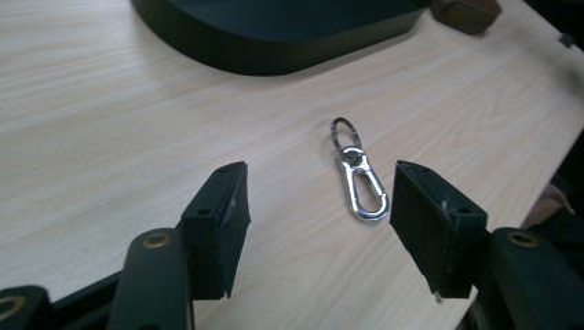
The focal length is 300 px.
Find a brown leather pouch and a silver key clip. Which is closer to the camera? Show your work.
Brown leather pouch: pixel (468, 15), depth: about 32.3 cm
Silver key clip: pixel (351, 161), depth: about 18.6 cm
Comparison: 18.6 < 32.3
Answer: silver key clip
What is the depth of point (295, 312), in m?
0.136
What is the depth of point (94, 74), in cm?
15.9
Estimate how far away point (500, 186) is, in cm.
22.8
